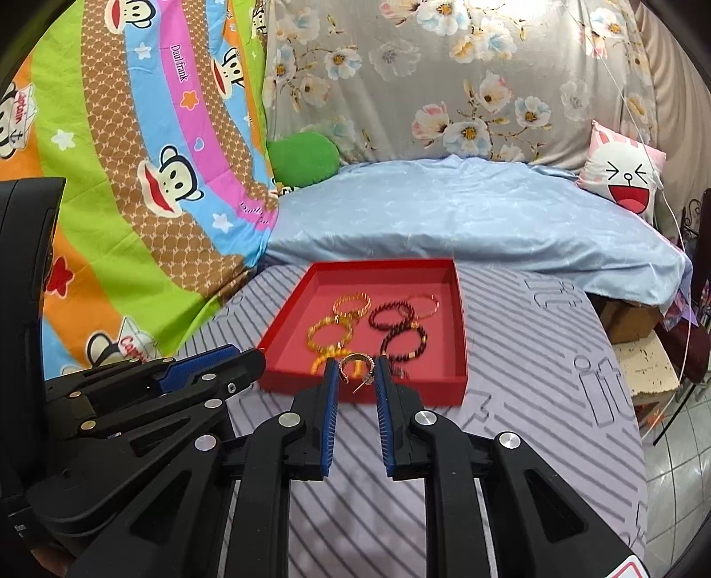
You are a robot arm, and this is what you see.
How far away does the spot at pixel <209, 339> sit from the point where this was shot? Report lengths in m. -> About 0.422m.
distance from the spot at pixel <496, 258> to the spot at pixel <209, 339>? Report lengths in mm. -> Straight line: 566mm.
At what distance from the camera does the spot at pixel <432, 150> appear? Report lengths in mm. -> Roughly 1110mm.
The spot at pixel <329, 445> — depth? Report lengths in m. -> Maybe 0.068m.
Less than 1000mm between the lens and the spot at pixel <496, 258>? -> Yes.
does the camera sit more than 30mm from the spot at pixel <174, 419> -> Yes.
